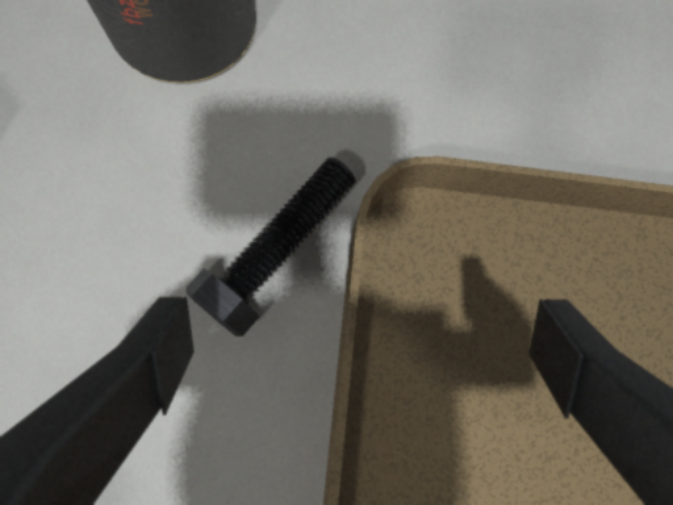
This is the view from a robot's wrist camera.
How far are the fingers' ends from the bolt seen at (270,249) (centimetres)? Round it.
8 centimetres
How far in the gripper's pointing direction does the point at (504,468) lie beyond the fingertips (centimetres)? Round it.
4 centimetres
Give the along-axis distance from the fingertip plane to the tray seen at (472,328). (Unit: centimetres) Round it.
7 centimetres
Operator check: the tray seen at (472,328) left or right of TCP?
right
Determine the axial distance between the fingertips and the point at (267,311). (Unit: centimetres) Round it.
7 centimetres
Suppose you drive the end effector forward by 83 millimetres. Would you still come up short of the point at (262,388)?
no
